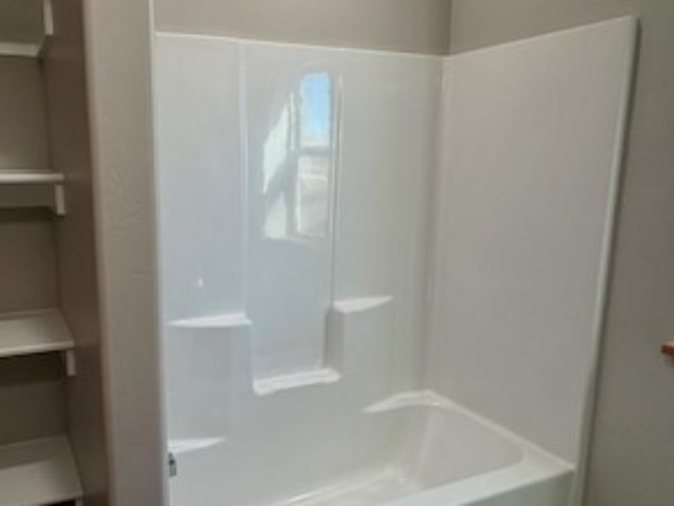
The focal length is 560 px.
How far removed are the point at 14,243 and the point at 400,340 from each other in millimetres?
1538

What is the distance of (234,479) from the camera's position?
201 cm

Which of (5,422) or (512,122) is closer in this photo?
(5,422)

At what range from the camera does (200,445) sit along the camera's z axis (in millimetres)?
1923

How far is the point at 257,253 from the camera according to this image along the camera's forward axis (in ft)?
6.65

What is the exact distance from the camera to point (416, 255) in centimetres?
243

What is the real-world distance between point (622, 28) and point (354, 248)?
108cm

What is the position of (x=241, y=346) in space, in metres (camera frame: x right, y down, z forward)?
(-0.36, 0.34, 1.98)

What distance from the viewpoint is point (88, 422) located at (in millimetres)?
1265

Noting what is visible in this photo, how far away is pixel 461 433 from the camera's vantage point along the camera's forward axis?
89.8 inches

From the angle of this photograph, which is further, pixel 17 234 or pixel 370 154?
pixel 370 154

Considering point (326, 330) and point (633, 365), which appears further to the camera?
point (326, 330)

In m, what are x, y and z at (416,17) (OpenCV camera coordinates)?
(0.28, -0.92, 2.32)

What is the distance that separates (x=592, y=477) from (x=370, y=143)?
4.60 feet

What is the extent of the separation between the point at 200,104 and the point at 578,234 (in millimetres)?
1297

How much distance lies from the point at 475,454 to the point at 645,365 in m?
0.69

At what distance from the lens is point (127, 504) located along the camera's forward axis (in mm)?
1032

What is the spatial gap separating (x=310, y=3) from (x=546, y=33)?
81cm

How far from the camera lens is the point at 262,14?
1.97 m

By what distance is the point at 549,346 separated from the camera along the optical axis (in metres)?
2.04

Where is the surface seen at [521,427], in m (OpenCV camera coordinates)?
(0.64, 0.64, 2.13)
